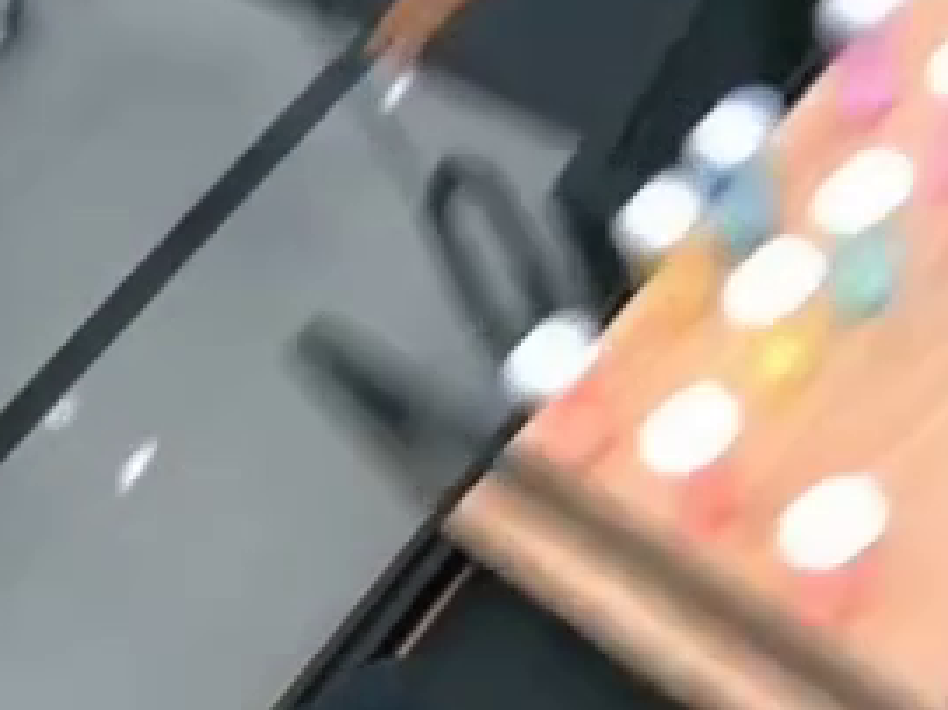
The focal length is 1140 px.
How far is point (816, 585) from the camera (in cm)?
41.3
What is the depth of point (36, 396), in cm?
171.8
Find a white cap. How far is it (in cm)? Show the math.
Location: (837, 515)
Endpoints: (778, 550), (884, 497)
Apparent span = sqrt((884 - 778)**2 + (550 - 497)**2) = 119 px
True span ~ 3.8 cm
Depth = focal length * true span / apparent span = 1140 * 3.8 / 119 = 36.4 cm
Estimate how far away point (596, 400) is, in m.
0.43
